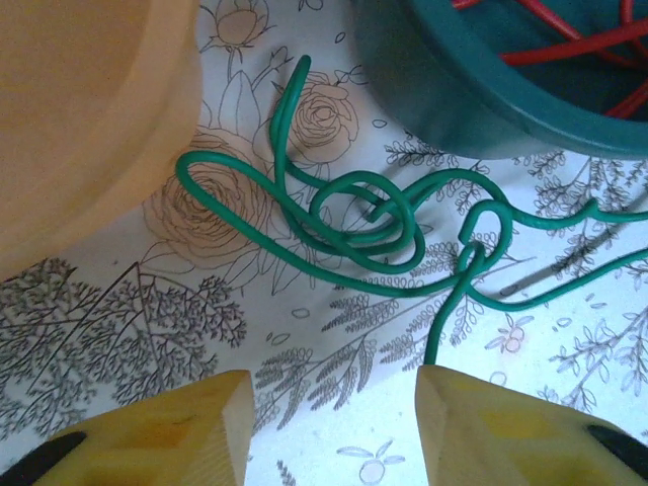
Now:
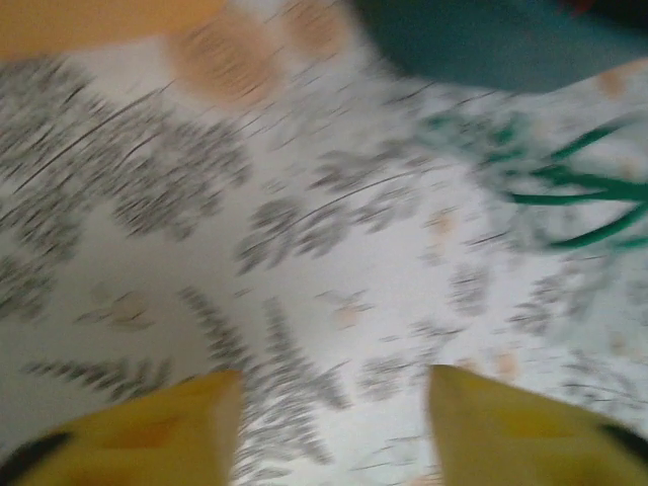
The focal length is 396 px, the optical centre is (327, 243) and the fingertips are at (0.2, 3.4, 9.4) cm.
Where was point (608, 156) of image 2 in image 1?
out of view
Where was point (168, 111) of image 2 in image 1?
[148, 285]
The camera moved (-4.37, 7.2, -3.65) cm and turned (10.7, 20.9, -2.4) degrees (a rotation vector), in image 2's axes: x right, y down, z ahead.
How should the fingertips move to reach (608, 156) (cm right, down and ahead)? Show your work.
Same point in image 1: out of view, so can't triangulate
Depth: about 25.0 cm
Right of the camera: about 18.0 cm
Down from the camera: about -5.6 cm
From the fingertips = (right, down, depth) - fingertips = (18.0, -5.6, 25.0) - (0.2, 3.4, 9.4) = (17.8, -9.0, 15.6) cm
Would the fingertips close on that exact spot? no
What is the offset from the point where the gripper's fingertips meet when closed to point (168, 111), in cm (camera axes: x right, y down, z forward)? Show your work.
Same point in image 1: (148, 285)
Lens distortion: small
Without the rotation = (148, 285) rotated by (-10.7, -20.9, 2.4) degrees = (-92, 374)
Disparity in y = 374 - 111 = 263 px
Pixels from centre = 374 - 243 = 131 px
Depth = (focal length * move down - pixels from centre * move ahead) / disparity = (396 * 7.2 - 131 * (-3.65)) / 263 = (2851.2 - (-478.15)) / 263 = 3329.35 / 263 = 12.7 cm
Right of the camera = (x - centre x) * depth / focal length = (168 - 327) * 12.7 / 396 = -5.1 cm
Down from the camera = (y - centre y) * depth / focal length = (111 - 243) * 12.7 / 396 = -4.2 cm
From the fingertips = (right, down, depth) - fingertips = (-5.1, -4.2, 12.7) - (0.2, 3.4, 9.4) = (-5.3, -7.6, 3.3) cm
Would the fingertips close on that exact spot? no
